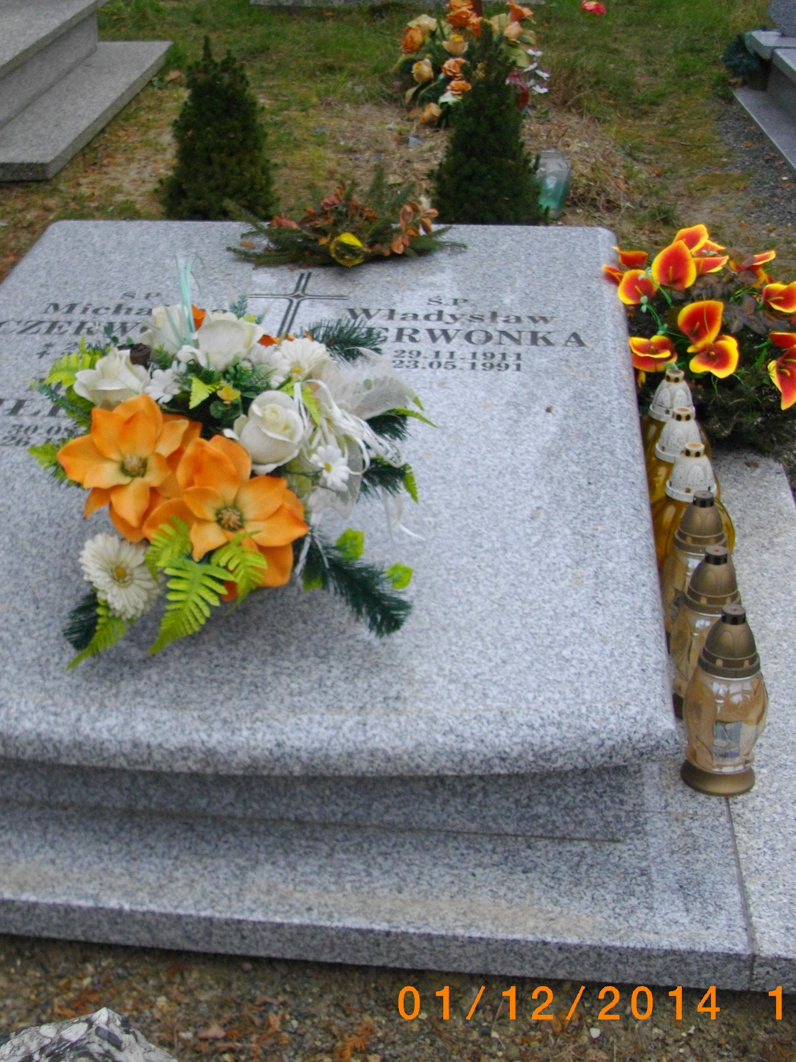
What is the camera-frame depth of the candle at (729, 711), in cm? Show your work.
Edge pixels: (742, 607), (709, 794)
Physical size parallel to the image plane ≈ 26.0 cm
Size in pixels = √((742 − 709)² + (794 − 607)²) = 190 px
Focal length ≈ 1560 px
Distance = focal length × physical size / size in pixels = 1560 × 26.0 / 190 = 213.5 cm
